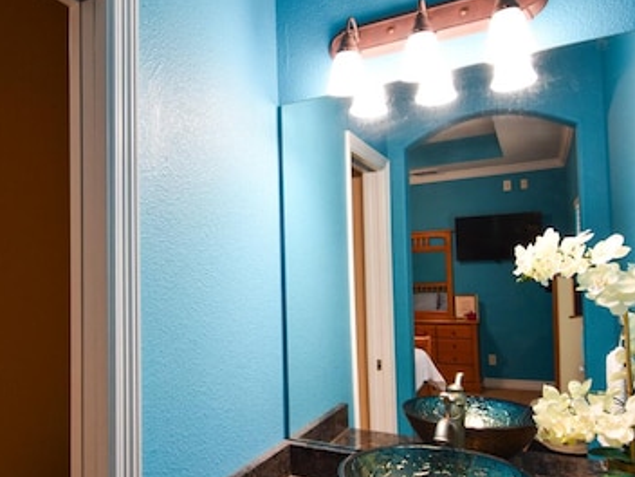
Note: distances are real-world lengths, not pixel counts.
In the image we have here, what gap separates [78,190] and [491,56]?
1.14m

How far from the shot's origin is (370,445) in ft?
4.94

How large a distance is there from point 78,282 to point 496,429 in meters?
1.13

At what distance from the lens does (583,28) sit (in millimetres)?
1426

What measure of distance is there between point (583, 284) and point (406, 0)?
94 cm

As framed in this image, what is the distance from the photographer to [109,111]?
3.09 feet

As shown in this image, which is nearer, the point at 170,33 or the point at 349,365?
the point at 170,33

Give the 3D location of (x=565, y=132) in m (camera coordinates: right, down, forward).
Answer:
(0.63, -0.27, 1.45)

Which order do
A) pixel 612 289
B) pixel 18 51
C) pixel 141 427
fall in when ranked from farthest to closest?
pixel 18 51, pixel 612 289, pixel 141 427

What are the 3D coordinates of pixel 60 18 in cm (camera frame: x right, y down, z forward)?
(-100, -85, 183)

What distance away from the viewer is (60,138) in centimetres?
188

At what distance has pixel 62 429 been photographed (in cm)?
187

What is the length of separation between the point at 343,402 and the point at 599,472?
2.20 feet

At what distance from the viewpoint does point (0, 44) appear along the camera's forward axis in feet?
5.83

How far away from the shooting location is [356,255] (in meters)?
1.69

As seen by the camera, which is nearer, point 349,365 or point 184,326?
point 184,326

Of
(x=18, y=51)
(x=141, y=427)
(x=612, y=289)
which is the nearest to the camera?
(x=141, y=427)

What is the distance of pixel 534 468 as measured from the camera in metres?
1.36

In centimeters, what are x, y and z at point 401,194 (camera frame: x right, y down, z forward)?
(24, -13, 161)

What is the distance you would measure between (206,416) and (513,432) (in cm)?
80

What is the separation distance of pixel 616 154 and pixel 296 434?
3.80ft

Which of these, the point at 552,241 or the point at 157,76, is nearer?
the point at 157,76

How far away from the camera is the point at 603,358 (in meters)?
1.37
